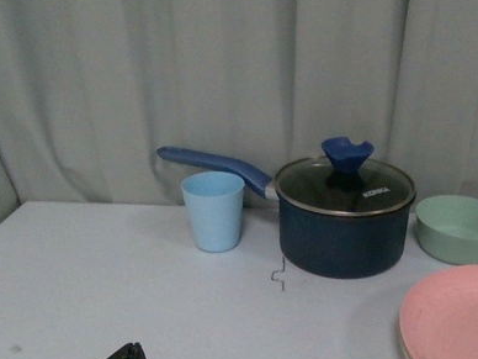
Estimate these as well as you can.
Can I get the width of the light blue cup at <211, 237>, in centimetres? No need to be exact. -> Approximately 6 centimetres.
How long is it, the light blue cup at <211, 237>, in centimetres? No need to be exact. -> It comes to about 11 centimetres.
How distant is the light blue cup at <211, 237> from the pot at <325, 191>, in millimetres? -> 155 millimetres
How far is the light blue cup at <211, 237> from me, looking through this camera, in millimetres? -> Looks like 611 millimetres.
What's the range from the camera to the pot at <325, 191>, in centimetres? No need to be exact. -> 57 centimetres from the camera.
